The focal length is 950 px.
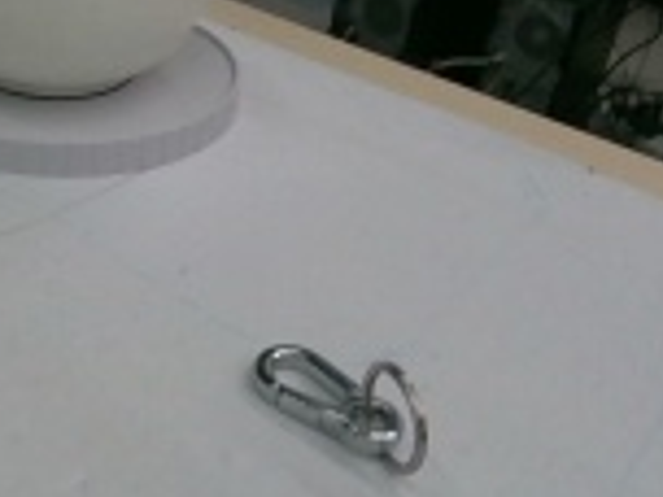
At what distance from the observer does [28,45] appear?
1.132ft

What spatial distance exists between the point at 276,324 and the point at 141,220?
0.233ft

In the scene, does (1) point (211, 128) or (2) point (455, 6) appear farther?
(2) point (455, 6)

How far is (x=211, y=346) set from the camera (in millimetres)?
294

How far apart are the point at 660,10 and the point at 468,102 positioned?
2.42 metres

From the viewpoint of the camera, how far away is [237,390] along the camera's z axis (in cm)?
28.1

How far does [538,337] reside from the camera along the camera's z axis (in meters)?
0.33

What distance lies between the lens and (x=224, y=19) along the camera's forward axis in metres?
0.57

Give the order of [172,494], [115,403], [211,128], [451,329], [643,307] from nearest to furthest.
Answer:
[172,494] < [115,403] < [451,329] < [643,307] < [211,128]

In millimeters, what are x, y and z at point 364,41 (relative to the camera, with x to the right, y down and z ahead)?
(55, -383, 1770)

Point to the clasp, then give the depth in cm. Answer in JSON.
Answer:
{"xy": [342, 403], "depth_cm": 27.8}

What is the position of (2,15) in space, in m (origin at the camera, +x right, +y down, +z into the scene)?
(-0.121, -0.087, 0.333)

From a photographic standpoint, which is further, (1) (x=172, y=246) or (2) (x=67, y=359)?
(1) (x=172, y=246)

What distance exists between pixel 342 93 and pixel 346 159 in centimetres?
6.7

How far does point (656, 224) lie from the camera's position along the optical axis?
40.8cm

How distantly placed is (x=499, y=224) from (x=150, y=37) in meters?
0.15

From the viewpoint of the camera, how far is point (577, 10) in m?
1.74

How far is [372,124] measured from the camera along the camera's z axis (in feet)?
1.45
